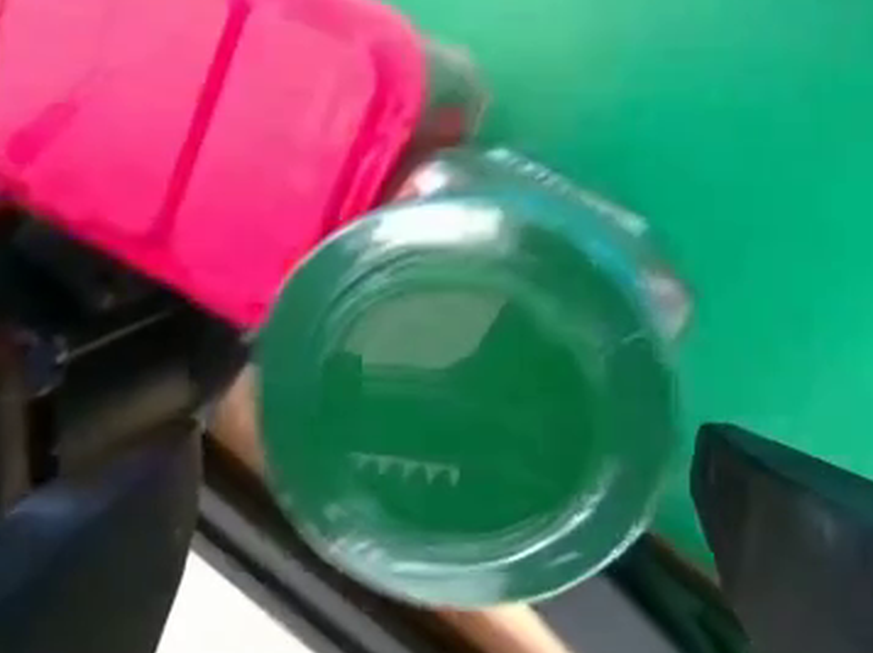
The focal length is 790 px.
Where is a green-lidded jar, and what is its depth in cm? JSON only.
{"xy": [470, 402], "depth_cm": 9.5}
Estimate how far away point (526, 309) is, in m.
0.09
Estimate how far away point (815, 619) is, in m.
0.08
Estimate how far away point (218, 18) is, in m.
0.11
